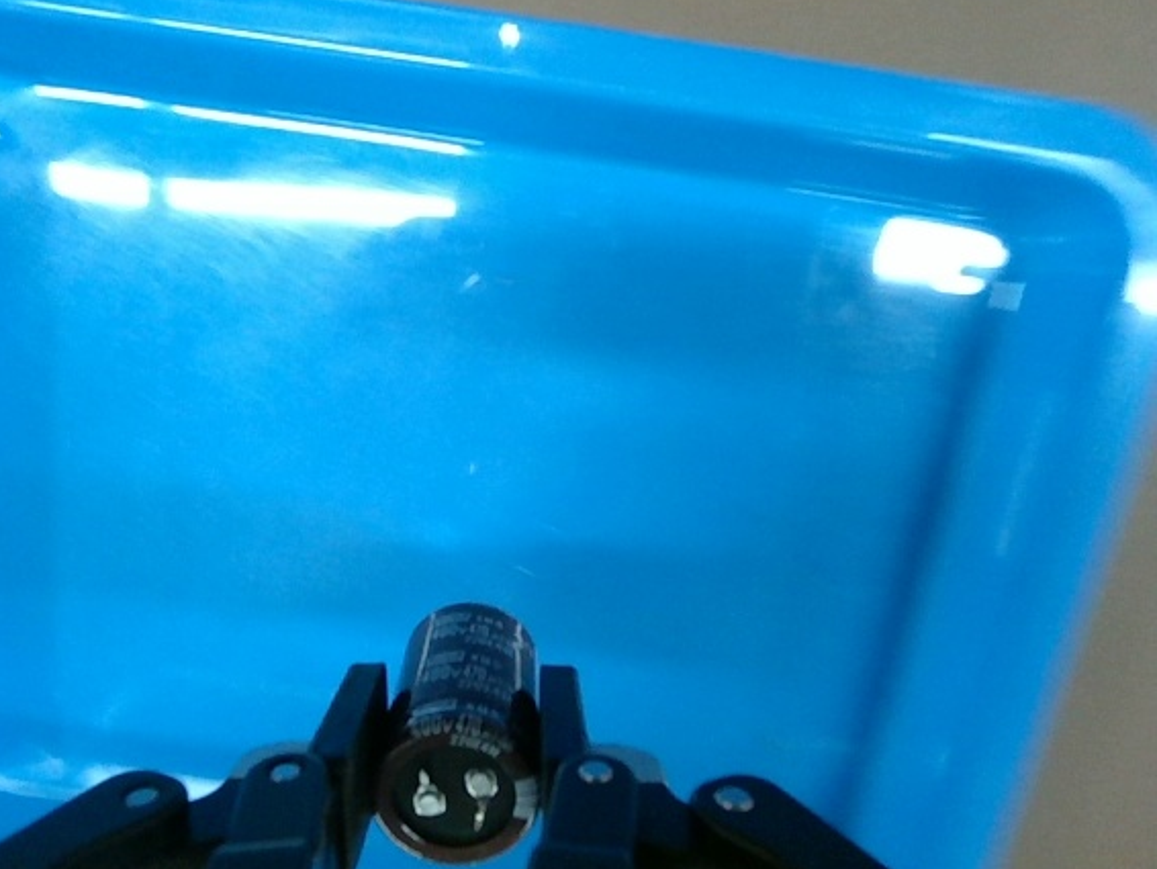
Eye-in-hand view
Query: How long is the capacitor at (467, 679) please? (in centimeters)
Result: close to 5.0 cm
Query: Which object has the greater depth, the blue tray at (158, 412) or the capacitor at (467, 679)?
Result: That's the blue tray.
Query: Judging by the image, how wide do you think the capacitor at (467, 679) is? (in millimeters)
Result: 23 mm wide.
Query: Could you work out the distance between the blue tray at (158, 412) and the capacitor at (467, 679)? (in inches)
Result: Best guess: 5.2 in.
